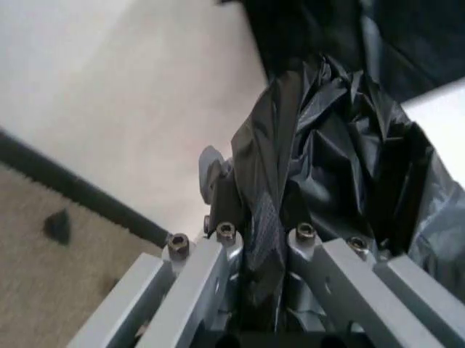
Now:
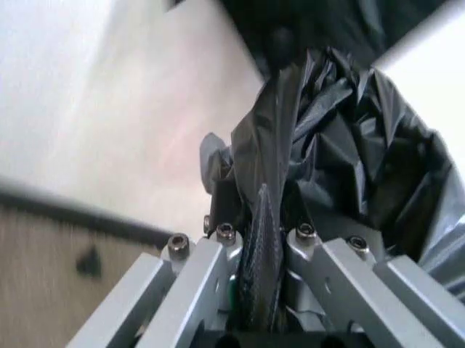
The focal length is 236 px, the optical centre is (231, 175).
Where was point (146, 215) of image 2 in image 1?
[125, 192]
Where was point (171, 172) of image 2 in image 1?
[161, 156]
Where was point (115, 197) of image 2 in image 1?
[98, 166]
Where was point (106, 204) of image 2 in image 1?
[86, 170]
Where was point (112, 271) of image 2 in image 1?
[80, 241]
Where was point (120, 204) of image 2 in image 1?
[101, 175]
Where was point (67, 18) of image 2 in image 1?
out of view
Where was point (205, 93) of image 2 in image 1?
[212, 91]
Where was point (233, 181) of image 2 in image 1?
on the gripper
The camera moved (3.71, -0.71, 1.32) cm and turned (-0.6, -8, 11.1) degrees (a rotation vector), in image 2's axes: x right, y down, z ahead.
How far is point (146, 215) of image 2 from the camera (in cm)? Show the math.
Match in image 1: (125, 192)
Lens distortion: small, but non-square pixels can throw off triangulation
Depth by eye ≈ 49.0 cm
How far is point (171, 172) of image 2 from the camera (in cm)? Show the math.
Match in image 1: (161, 156)
Lens distortion: small
With the camera's turn undone = (161, 156) rotated by (0.6, 8, -11.1) degrees = (193, 164)
Parallax in x = 193 - 171 = 22 px
Pixels from centre = 193 - 231 = -38 px
Depth = (focal length * move right - pixels from centre * move ahead) / parallax = (236 * 3.71 - (-38) * 1.32) / 22 = (875.56 - (-50.16)) / 22 = 925.72 / 22 = 42.1 cm
